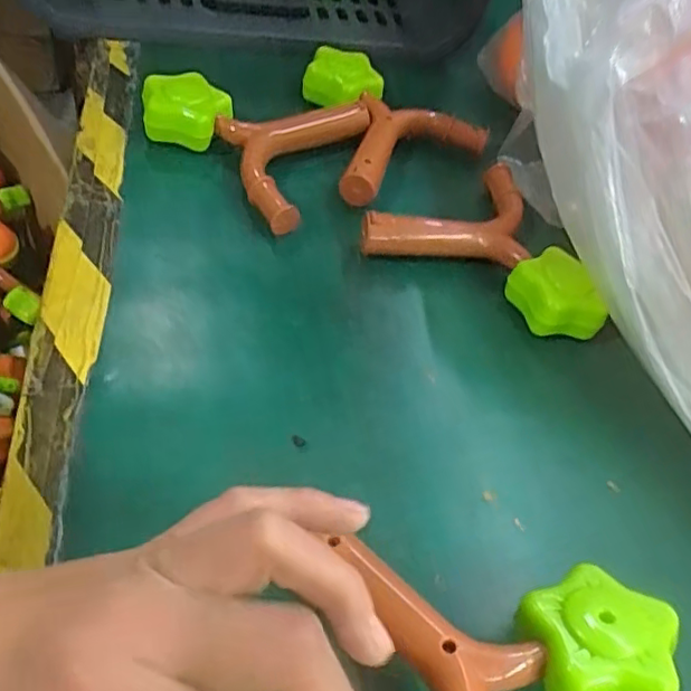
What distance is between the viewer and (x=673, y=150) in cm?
37.9

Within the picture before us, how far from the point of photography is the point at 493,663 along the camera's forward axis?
0.934ft

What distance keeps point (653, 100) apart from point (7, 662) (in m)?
0.41

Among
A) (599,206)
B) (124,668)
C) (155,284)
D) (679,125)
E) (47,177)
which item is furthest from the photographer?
(47,177)

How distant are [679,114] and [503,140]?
0.20 meters

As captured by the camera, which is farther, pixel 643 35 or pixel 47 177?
pixel 47 177

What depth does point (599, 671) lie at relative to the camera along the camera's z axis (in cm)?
27.2

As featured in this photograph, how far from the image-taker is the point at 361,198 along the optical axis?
0.51 m

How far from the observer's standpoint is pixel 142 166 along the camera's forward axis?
0.54m

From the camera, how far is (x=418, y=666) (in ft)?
0.91

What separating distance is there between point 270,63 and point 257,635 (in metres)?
0.66

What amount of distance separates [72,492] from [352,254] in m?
0.24

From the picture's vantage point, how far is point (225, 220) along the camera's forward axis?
1.632 feet

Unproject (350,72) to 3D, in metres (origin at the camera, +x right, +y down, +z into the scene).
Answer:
(0.004, -0.231, 0.564)

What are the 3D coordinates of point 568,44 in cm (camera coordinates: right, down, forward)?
(15.0, -20.3, 44.8)

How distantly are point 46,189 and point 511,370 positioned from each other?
45.73 inches

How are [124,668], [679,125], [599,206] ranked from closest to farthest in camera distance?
1. [124,668]
2. [679,125]
3. [599,206]

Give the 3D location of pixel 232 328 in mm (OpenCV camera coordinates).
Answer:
(-75, -11, 441)

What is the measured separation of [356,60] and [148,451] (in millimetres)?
381

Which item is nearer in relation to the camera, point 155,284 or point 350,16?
point 155,284

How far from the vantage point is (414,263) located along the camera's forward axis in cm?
48.4

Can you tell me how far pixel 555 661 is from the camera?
280mm

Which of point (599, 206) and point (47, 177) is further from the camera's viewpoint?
point (47, 177)
